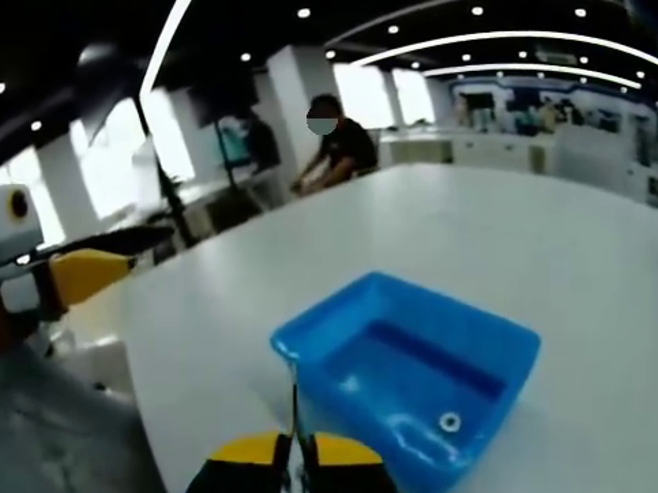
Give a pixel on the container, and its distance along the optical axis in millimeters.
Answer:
(405, 373), 212 millimeters

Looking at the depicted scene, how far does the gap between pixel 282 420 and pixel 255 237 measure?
489 mm

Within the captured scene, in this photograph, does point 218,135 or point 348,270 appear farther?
point 218,135

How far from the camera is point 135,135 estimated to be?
301.4cm

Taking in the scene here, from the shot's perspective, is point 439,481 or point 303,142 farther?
point 303,142

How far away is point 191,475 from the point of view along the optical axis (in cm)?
14.3

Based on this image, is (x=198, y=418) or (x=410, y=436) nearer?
(x=410, y=436)

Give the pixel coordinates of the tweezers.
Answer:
[292, 414]

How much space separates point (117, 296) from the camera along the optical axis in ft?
1.685

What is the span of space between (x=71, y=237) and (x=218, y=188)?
2594mm

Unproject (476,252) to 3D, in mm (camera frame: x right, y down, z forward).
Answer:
(214, 2, 382)

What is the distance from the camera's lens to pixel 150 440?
173 mm

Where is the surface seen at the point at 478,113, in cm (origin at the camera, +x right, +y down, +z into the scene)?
(262.5, -237.6, 414.7)

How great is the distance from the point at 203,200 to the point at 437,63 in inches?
223.96

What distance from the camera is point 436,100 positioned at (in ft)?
18.291

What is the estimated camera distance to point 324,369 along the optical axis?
233mm

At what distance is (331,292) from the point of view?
35.7cm

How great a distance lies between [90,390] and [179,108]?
4.298 m

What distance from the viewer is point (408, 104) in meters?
5.437
